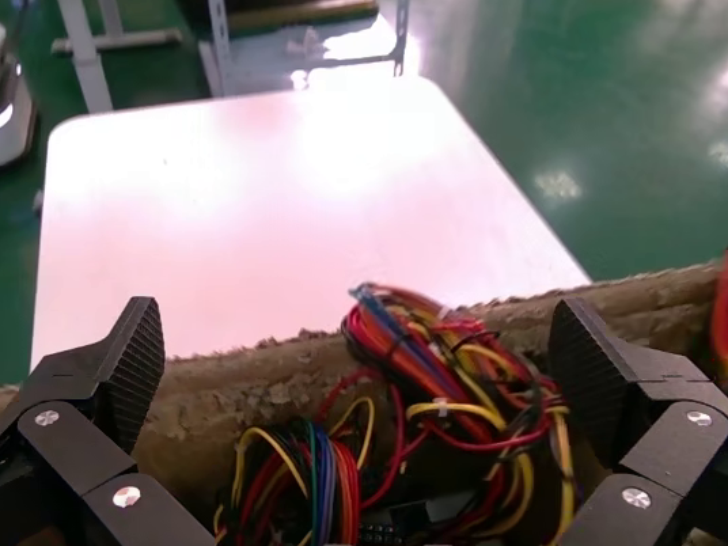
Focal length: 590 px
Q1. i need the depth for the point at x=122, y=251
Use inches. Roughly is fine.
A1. 26

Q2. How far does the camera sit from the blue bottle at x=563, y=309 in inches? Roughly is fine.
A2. blue bottle not visible

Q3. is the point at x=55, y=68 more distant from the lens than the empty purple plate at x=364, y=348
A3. empty purple plate not found

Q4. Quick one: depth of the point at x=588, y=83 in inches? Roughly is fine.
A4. 89

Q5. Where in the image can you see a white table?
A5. x=280, y=204

